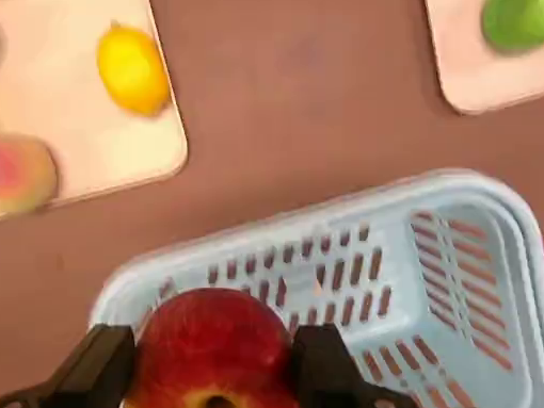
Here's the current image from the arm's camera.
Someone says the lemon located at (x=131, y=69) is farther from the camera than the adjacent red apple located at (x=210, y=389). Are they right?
yes

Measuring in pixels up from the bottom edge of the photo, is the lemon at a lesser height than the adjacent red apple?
no

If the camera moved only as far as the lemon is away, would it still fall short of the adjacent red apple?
no

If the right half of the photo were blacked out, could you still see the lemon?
yes

